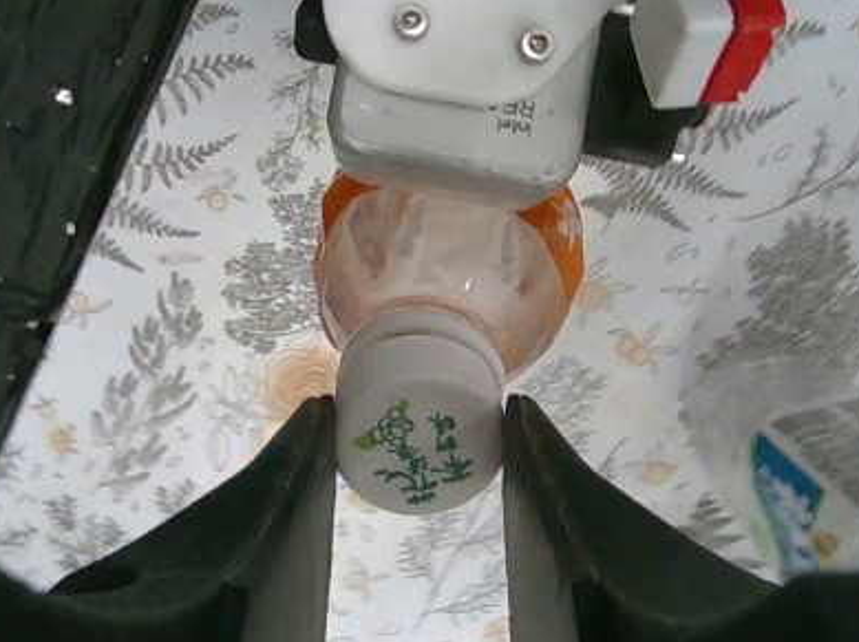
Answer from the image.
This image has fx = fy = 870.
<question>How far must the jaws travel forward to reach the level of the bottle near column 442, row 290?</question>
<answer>About 2.5 cm, forward only.</answer>
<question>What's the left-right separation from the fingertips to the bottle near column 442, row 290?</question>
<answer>Close to 0.3 cm to the right.</answer>
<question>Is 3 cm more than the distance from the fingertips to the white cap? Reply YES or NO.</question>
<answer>YES</answer>
